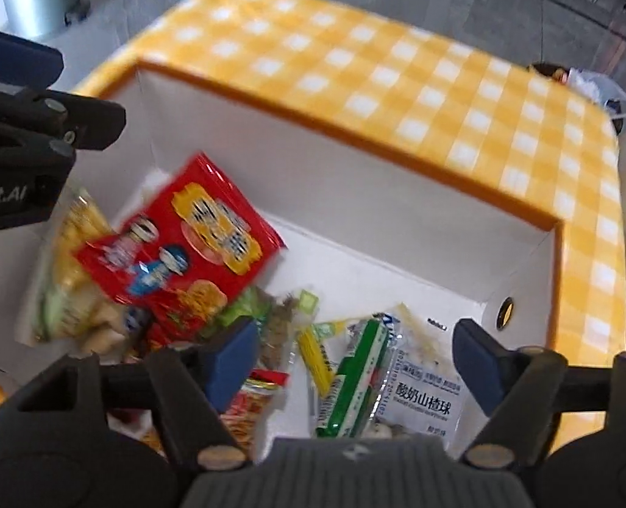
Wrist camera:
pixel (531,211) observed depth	242 mm
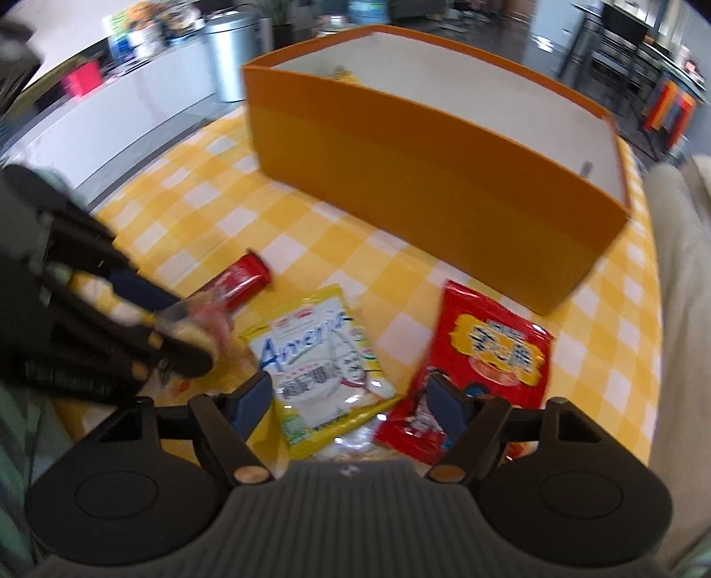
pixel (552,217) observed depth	167 mm
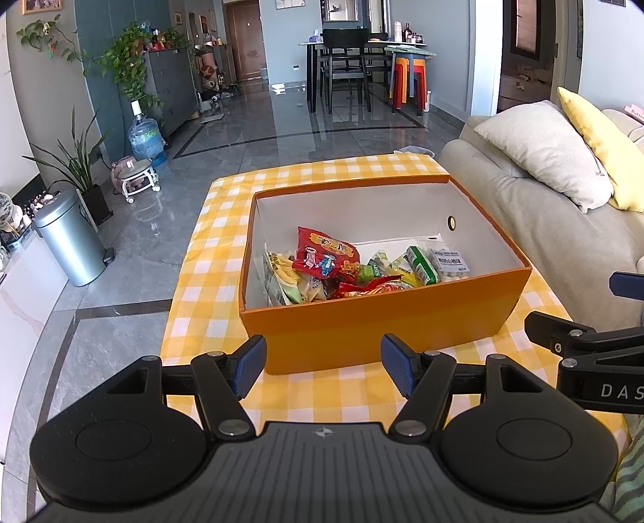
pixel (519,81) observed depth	2256 mm
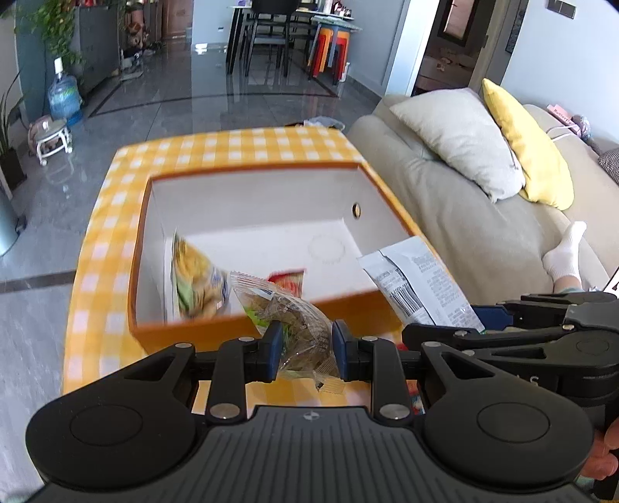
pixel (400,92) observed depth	2076 mm
